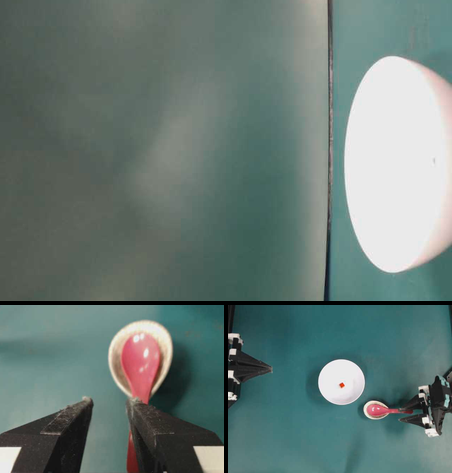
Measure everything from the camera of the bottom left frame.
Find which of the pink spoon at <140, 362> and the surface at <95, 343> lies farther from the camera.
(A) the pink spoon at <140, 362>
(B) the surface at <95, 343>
B
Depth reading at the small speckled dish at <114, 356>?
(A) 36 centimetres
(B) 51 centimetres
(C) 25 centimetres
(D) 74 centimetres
C
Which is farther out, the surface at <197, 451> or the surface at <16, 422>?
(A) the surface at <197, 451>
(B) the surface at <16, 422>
B
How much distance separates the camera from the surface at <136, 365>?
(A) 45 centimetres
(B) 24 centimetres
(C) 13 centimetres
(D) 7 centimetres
B
